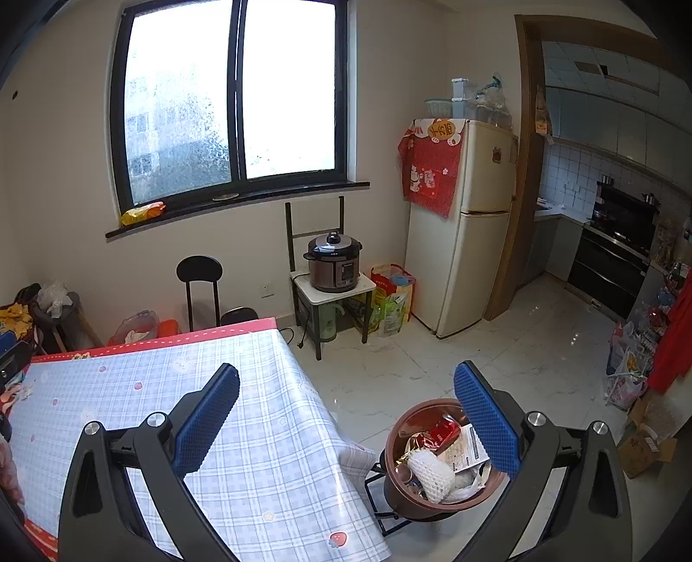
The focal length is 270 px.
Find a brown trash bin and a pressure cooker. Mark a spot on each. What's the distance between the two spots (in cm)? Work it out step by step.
Brown trash bin: at (392, 437), depth ≈ 44.5 cm
Pressure cooker: at (333, 264), depth ≈ 129.1 cm
Gap in the image plane ≈ 42.4 cm
Depth gap = 129.1 - 44.5 = 84.6 cm
Straight-line distance = sqrt(gap in the image plane^2 + depth gap^2) = sqrt(42.4^2 + 84.6^2) = 94.6 cm
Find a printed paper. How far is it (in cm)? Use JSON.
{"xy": [469, 450], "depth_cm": 42.9}
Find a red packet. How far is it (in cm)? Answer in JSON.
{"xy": [443, 432], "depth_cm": 47.9}
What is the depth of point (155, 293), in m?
1.236
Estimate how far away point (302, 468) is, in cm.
35.2
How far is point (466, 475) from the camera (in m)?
0.401
